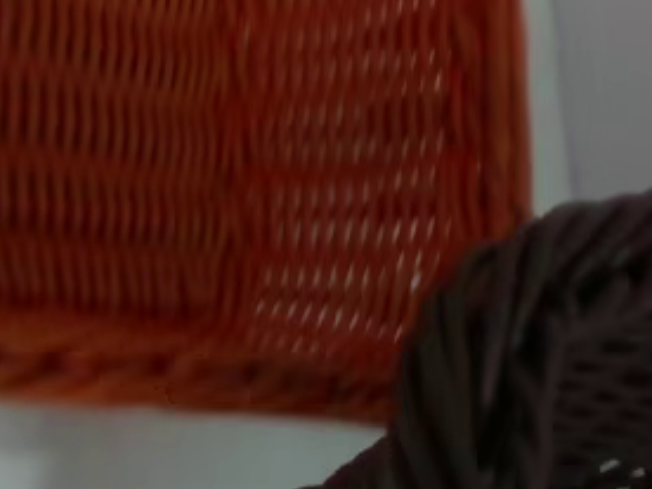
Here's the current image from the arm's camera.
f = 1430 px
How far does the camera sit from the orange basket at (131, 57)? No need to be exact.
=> Around 415 mm
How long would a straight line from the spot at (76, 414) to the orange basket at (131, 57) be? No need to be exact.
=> Around 105 mm
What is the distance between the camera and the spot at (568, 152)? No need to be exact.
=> Around 584 mm
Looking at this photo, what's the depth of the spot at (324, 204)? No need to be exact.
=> Around 431 mm
